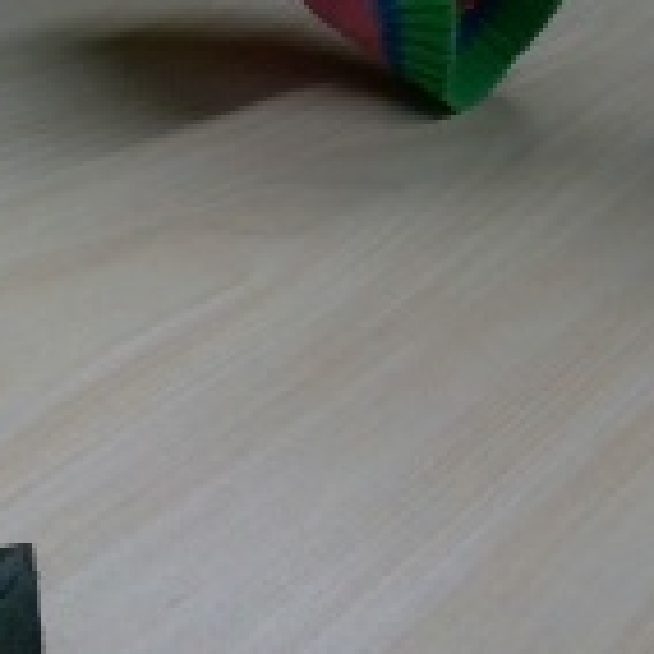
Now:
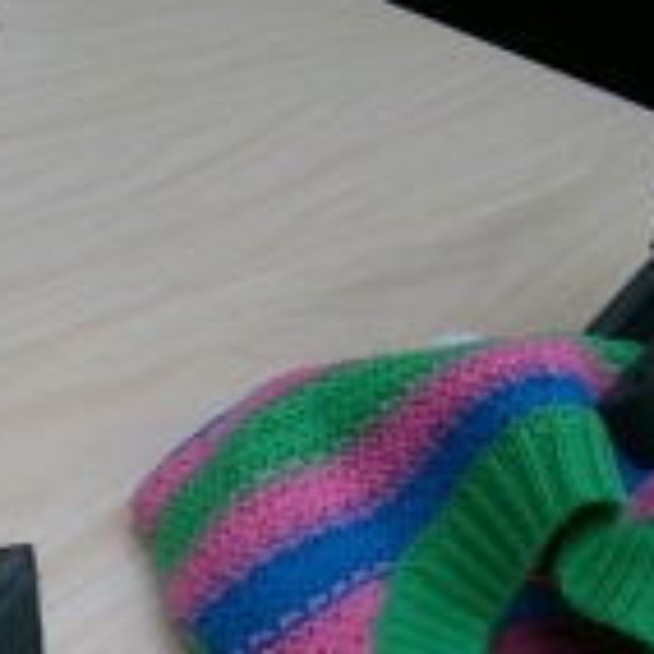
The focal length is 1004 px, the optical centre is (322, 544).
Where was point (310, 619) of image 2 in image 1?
moved
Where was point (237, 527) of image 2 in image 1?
moved
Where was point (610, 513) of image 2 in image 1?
moved
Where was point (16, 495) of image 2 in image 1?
out of view
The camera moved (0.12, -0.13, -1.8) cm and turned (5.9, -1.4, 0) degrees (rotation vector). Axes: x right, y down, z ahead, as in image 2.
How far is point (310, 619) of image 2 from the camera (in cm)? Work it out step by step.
Same point in image 1: it moved, so can't triangulate
Depth ≈ 18.6 cm
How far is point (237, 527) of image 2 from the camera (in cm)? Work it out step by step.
Same point in image 1: it moved, so can't triangulate
Depth ≈ 19.8 cm
